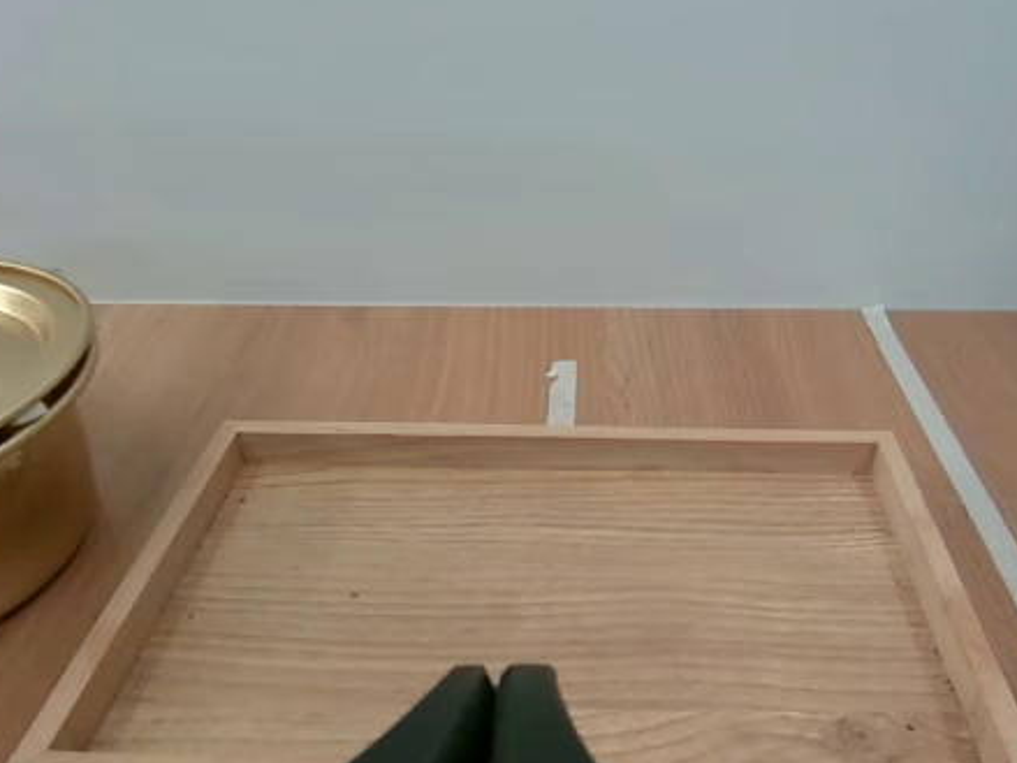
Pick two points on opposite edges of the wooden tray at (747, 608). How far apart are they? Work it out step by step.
Real span ≈ 25.7 cm
Edges: (94, 628), (985, 644)
Span in the image = √((985 − 94)² + (644 − 628)²) = 891 px
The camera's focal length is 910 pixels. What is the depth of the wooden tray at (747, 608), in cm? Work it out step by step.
Distance from the camera = focal length × real span / span in the image = 910 × 25.7 / 891 = 26.2 cm
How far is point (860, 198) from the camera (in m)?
0.443
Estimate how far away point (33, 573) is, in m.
0.295
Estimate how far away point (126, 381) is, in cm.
41.6
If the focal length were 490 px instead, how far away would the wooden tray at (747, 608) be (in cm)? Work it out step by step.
Distance from the camera = focal length × real span / span in the image = 490 × 25.7 / 891 = 14.1 cm
